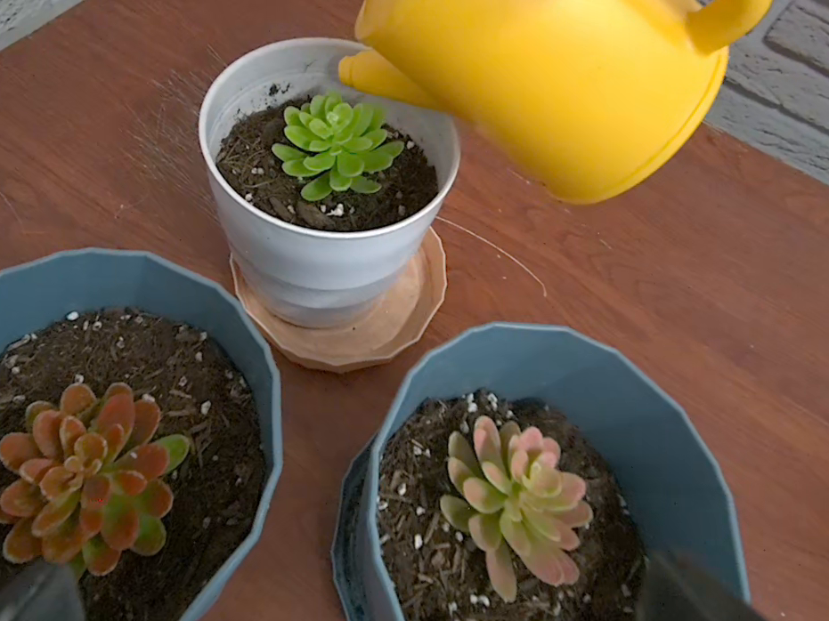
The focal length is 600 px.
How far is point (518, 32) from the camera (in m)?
0.211
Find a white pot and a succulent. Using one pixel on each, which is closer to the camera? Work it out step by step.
White pot: at (316, 274), depth ≈ 30.1 cm
Succulent: at (85, 504), depth ≈ 21.4 cm
Depths: 21.4 < 30.1
Closer: succulent
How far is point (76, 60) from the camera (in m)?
0.465
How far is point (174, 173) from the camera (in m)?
0.422
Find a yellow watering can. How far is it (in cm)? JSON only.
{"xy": [530, 26], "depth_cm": 21.0}
